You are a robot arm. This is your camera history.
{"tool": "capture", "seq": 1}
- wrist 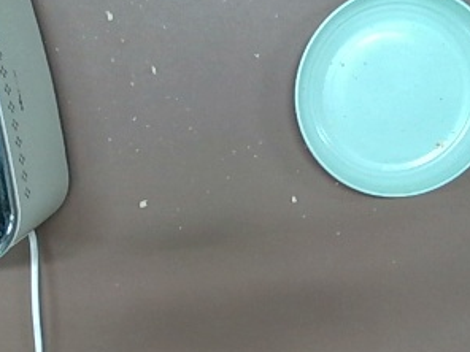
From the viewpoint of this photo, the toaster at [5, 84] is 449 millimetres away.
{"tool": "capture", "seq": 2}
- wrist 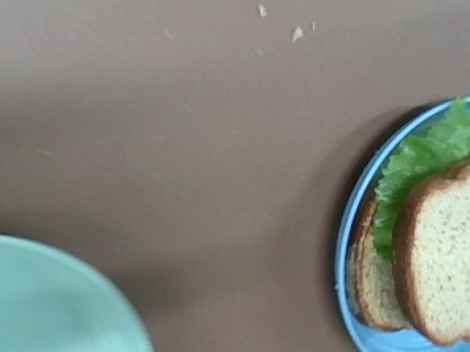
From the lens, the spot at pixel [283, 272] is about 384 millimetres away.
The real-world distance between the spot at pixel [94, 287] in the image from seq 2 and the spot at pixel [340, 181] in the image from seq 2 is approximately 169 millimetres.
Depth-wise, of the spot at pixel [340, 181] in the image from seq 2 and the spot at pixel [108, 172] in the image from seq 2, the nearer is the spot at pixel [108, 172] in the image from seq 2.
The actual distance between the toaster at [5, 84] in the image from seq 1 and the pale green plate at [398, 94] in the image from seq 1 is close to 361 millimetres.
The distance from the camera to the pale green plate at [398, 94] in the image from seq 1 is 603 millimetres.
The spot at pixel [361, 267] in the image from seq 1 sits 635 millimetres from the camera.
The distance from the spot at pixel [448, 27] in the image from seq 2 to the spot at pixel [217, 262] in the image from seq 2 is 212 millimetres.
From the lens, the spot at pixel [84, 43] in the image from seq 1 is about 592 millimetres away.
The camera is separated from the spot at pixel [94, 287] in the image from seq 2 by 307 millimetres.
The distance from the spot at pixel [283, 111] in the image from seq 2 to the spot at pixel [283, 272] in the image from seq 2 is 100 millimetres.
